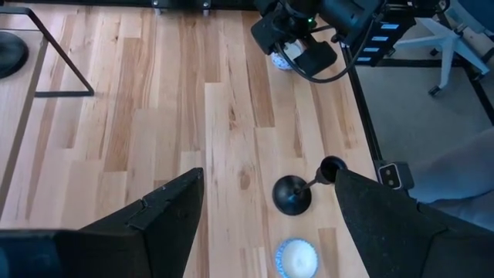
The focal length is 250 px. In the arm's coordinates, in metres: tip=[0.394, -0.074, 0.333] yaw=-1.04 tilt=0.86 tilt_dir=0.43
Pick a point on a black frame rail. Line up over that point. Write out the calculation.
Black frame rail: pixel (29, 12)
Where the gripper would land: (230, 253)
Error right in the image: about -0.270 m
Error up in the image: about 0.251 m
Image right, in the arm's axes = (cos(yaw), sin(yaw)) = (cos(-1.04), sin(-1.04)) = (0.506, -0.862)
Image up, in the arm's axes = (-sin(yaw), cos(yaw)) = (0.862, 0.506)
Move = error right * image right + error up * image up = -0.270 * (0.506, -0.862) + 0.251 * (0.862, 0.506) = (0.080, 0.360) m
Target = tip + move = (0.394, -0.074) + (0.080, 0.360) = (0.474, 0.286) m
Length of the move = sqrt(0.080^2 + 0.360^2) = 0.369 m
Lined up before the move (within 0.02 m)? 0.369 >= 0.02, so no
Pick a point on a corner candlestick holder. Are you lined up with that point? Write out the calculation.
Corner candlestick holder: pixel (292, 194)
Where the gripper would land: (230, 253)
Error right in the image: about 0.098 m
Error up in the image: about 0.090 m
Image right, in the arm's axes = (cos(yaw), sin(yaw)) = (cos(-1.04), sin(-1.04)) = (0.506, -0.862)
Image up, in the arm's axes = (-sin(yaw), cos(yaw)) = (0.862, 0.506)
Move = error right * image right + error up * image up = 0.098 * (0.506, -0.862) + 0.090 * (0.862, 0.506) = (0.127, -0.039) m
Target = tip + move = (0.394, -0.074) + (0.127, -0.039) = (0.521, -0.113) m
Length of the move = sqrt(0.127^2 + (-0.039)^2) = 0.133 m
Lined up (within 0.02 m)? 0.133 >= 0.02, so no
